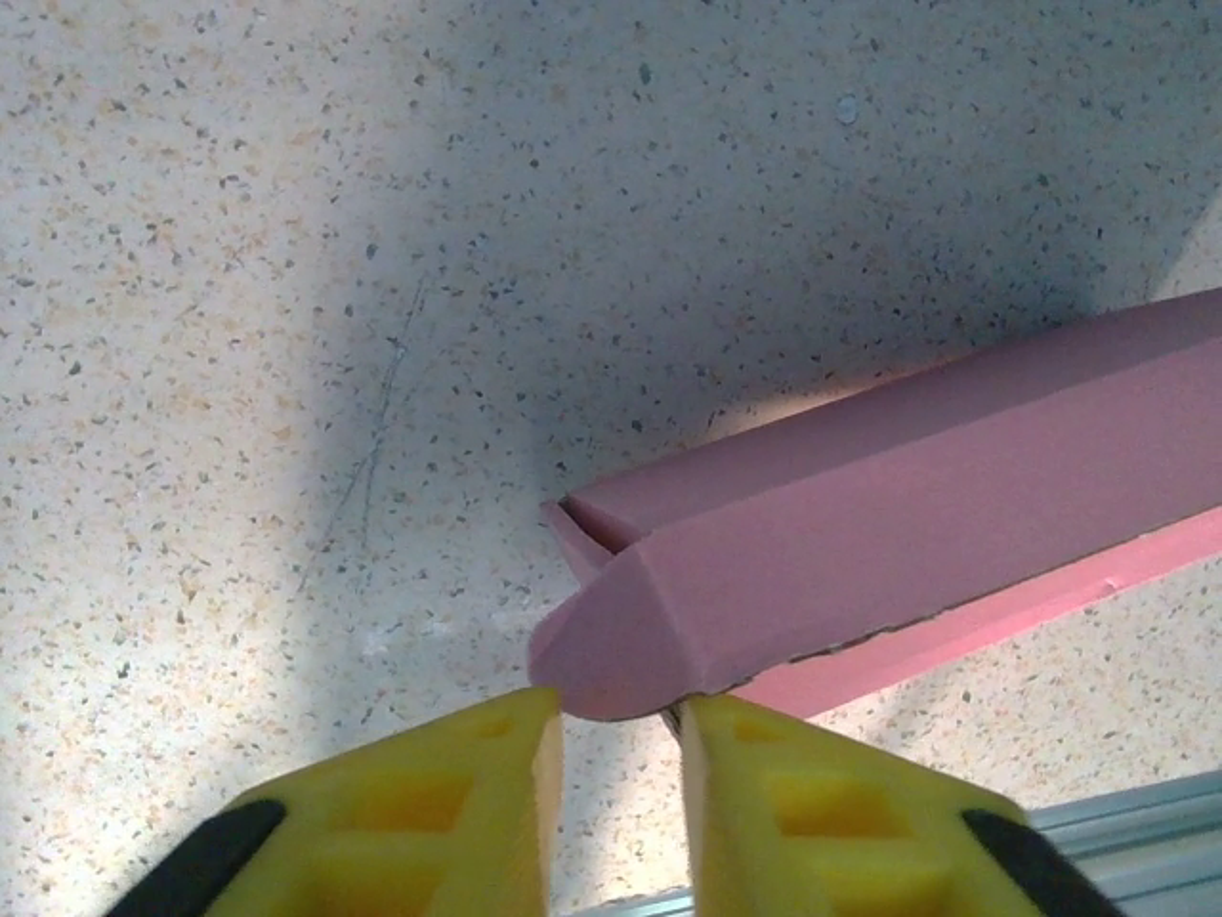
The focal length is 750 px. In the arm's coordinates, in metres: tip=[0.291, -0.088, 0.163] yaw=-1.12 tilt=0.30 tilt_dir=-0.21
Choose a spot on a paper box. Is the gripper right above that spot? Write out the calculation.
Paper box: at (917, 497)
Going straight down, the gripper lands at: (611, 699)
Offset right in the image ≈ 0.044 m
Offset up in the image ≈ 0.024 m
Image right, in the arm's axes = (cos(yaw), sin(yaw)) = (cos(-1.12), sin(-1.12)) = (0.436, -0.900)
Image up, in the arm's axes = (-sin(yaw), cos(yaw)) = (0.900, 0.436)
Move = offset right × image right + offset up × image up = 0.044 × (0.436, -0.900) + 0.024 × (0.900, 0.436) = (0.041, -0.029) m
Target = tip + move = (0.291, -0.088) + (0.041, -0.029) = (0.332, -0.117) m
Length of the move = √(0.041² + (-0.029)²) = 0.050 m
Lined up (within 0.02 m)? 0.050 ≥ 0.02, so no
